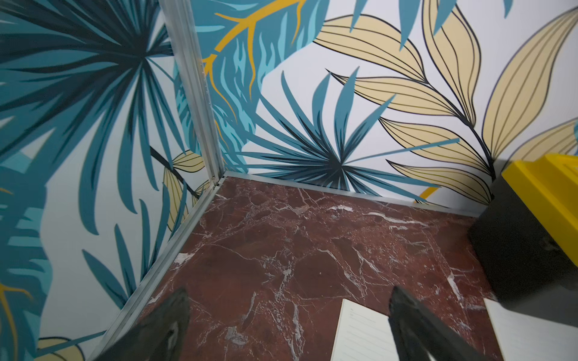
Operator: my fingertips and the notebook seen at <364, 341>: how far apart?
1. 45.9 centimetres
2. 25.7 centimetres
Robot: 2. 25.7 centimetres
Operator: does the tool need to go right to center on the page seen at <524, 339>
1. Yes
2. No
Robot: 1. Yes
Operator: How far ahead of the fingertips is the page seen at <524, 339>, measured along the gripper's pointing direction?
1. 5.6 centimetres
2. 25.7 centimetres
3. 9.3 centimetres
4. 15.5 centimetres
Robot: 3. 9.3 centimetres
